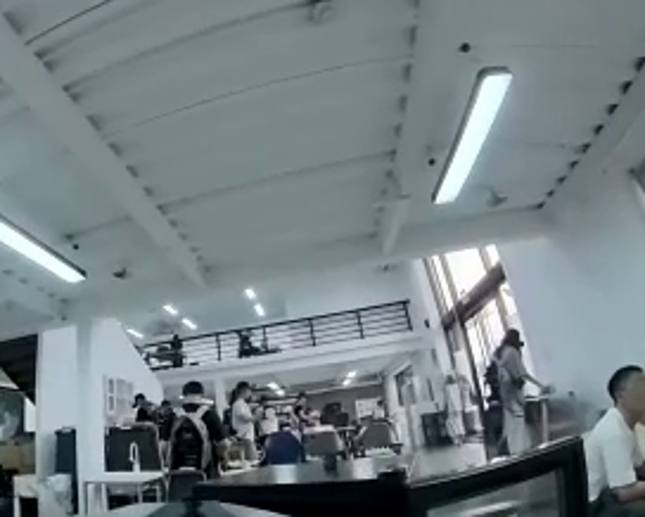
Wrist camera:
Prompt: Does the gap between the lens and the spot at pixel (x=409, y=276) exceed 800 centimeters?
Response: no

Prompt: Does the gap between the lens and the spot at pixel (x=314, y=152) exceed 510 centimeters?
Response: no

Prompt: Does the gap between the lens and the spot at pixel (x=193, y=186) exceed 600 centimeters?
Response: no

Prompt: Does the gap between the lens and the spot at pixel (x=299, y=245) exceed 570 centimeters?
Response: no

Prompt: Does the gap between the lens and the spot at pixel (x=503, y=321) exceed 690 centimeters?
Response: no

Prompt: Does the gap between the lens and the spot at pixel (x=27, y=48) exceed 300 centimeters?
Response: no

